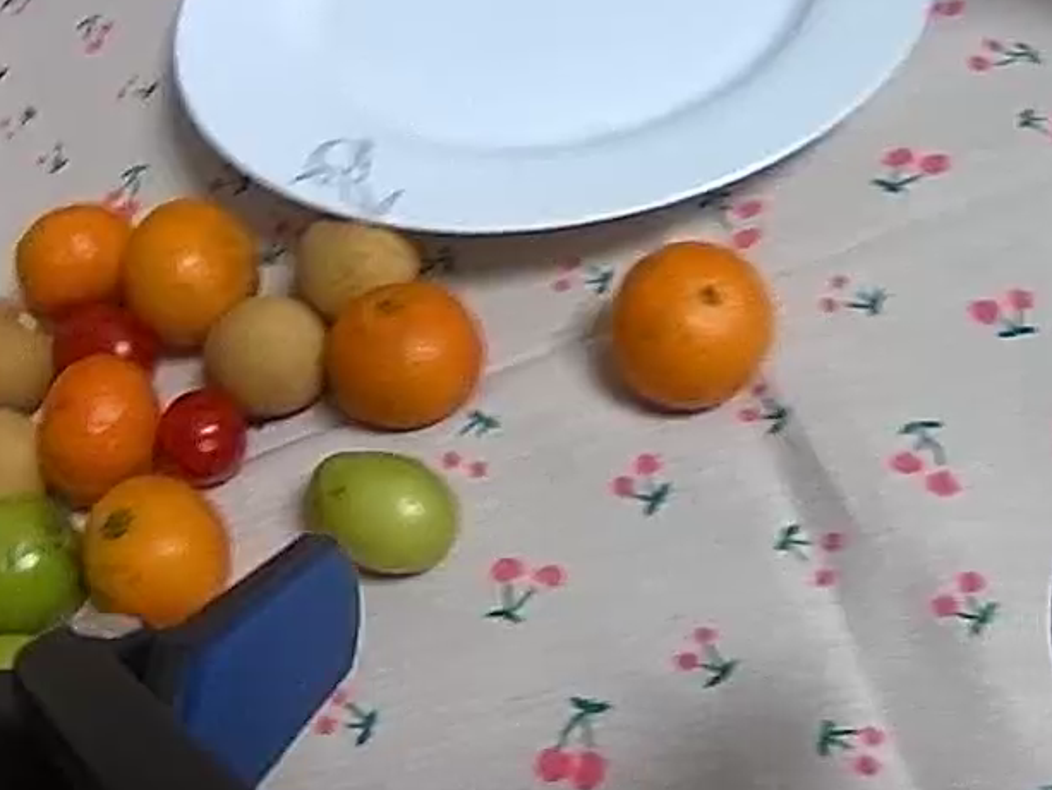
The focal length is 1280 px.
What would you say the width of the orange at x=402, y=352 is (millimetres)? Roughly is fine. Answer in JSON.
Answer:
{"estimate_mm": 33}
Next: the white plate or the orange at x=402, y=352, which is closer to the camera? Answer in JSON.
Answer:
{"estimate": "orange"}
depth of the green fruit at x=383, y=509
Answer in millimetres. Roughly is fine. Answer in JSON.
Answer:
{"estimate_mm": 232}
